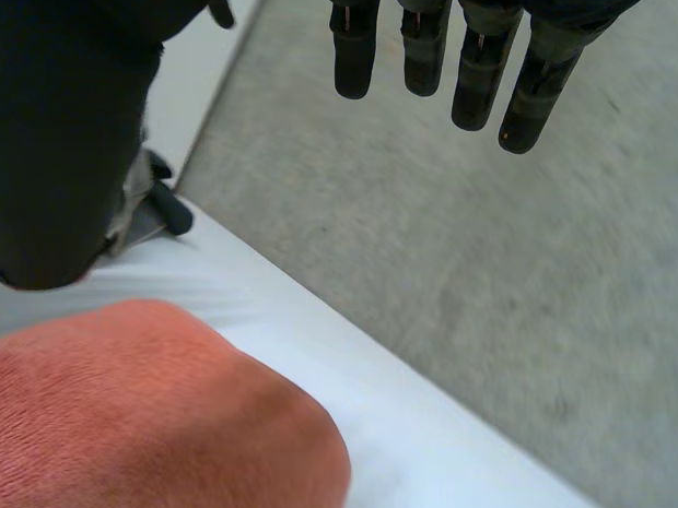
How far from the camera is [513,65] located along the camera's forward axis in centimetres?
58.1

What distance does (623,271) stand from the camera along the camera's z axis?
505 millimetres

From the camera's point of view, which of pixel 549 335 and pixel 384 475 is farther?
pixel 549 335

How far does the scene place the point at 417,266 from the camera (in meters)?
0.631

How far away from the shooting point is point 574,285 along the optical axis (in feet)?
1.736

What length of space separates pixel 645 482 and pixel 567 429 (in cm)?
8.8

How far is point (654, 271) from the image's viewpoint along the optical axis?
1.609 ft

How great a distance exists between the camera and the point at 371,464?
351mm

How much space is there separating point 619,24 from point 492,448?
53.9 centimetres

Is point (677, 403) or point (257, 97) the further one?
point (257, 97)

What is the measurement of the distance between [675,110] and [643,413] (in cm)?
34.9

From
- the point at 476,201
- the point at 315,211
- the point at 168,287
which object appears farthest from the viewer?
the point at 315,211

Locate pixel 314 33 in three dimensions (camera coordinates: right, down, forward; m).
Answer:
(-0.043, -0.391, 0.752)

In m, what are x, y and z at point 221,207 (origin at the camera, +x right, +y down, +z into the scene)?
(-0.227, -0.091, 0.832)

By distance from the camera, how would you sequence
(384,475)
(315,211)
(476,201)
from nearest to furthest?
(384,475)
(476,201)
(315,211)

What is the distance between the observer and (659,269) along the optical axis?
488mm

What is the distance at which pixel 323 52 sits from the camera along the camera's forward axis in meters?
0.740

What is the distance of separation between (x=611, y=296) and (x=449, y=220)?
0.718ft

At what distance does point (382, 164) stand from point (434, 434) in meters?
0.394

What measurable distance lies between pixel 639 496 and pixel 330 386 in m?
0.374

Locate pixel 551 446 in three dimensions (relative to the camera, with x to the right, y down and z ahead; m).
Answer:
(0.262, 0.237, 0.530)

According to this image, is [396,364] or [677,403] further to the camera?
[396,364]

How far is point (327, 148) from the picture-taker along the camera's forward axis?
72.1 centimetres
